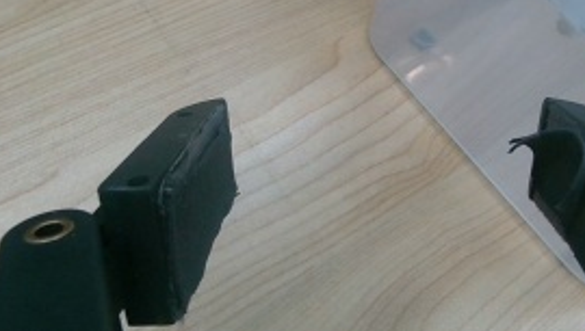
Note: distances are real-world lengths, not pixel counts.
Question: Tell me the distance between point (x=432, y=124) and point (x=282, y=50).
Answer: 8 cm

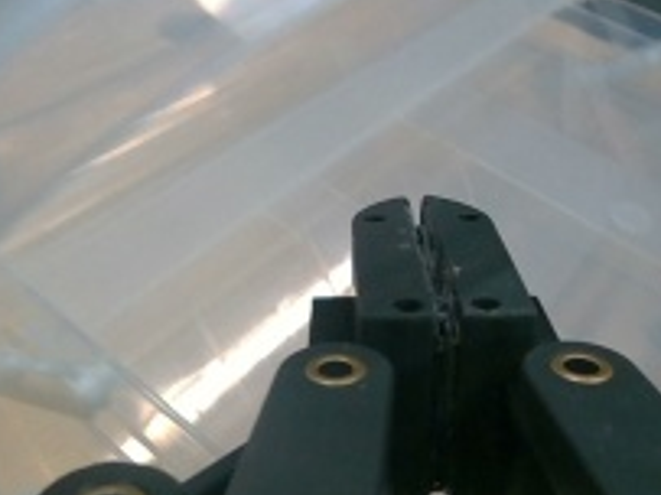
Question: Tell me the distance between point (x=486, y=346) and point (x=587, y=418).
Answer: 2 cm

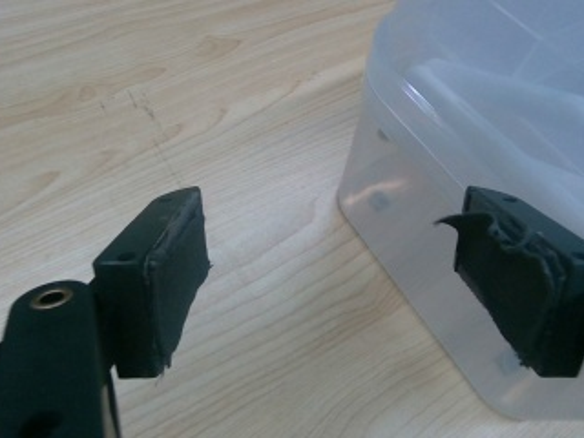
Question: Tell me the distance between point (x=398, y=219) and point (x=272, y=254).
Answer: 8 cm

